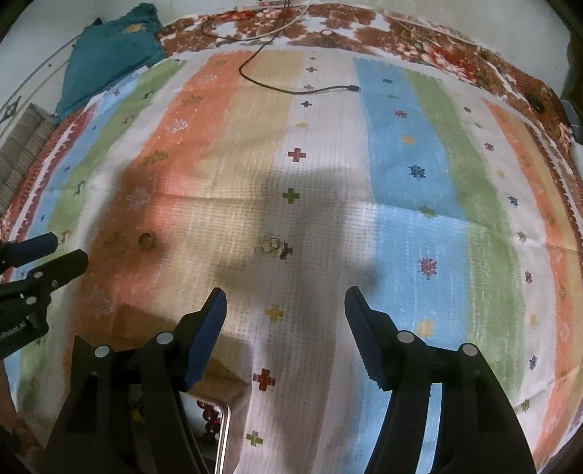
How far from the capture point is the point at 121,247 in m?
0.209

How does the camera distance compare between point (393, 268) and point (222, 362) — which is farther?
point (393, 268)

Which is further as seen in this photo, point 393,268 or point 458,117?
point 458,117

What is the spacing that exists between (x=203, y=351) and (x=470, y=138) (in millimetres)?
440

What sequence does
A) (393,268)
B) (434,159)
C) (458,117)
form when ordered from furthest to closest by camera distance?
(458,117), (434,159), (393,268)

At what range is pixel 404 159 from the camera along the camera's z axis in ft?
0.806

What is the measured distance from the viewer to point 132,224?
0.222 m

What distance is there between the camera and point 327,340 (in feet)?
0.566

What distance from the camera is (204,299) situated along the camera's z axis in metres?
0.191

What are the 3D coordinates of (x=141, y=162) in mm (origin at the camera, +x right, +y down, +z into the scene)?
(-204, -101, 259)

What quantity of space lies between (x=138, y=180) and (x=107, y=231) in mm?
77

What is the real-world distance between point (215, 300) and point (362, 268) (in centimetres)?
13.4

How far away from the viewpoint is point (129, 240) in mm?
214

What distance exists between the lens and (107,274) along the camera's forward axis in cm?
19.4

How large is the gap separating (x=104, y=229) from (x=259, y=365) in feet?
0.779

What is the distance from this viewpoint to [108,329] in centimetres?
16.9

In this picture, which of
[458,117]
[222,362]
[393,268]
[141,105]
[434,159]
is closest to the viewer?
[222,362]

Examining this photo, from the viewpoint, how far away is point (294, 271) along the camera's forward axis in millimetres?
199

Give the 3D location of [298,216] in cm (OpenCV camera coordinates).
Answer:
(0.7, -1.9, 21.8)

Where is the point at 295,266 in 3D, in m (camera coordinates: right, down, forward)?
(0.004, 0.026, 0.200)

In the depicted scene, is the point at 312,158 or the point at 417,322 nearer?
the point at 417,322

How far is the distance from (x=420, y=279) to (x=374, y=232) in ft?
0.208

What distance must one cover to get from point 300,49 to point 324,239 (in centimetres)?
45.2
